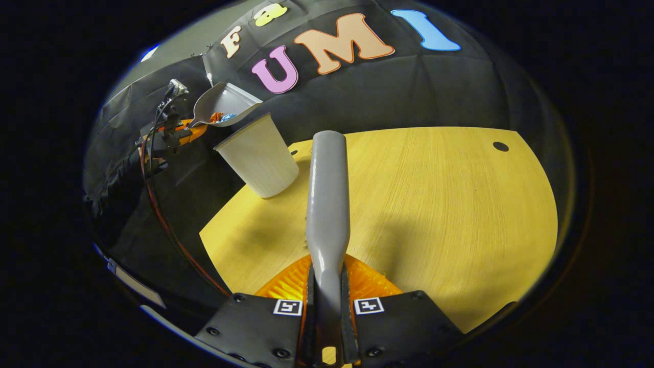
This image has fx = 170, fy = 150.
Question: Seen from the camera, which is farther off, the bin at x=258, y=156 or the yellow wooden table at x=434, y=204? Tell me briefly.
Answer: The bin, by depth.

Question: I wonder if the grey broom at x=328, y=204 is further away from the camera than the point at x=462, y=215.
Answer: no

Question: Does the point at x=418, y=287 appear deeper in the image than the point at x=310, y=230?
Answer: yes

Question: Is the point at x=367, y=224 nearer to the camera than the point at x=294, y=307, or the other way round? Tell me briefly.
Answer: The point at x=294, y=307 is closest.

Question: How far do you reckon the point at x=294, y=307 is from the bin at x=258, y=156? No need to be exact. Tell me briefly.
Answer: Straight line: 42 centimetres.

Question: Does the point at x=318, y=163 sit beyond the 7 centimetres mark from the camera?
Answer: yes

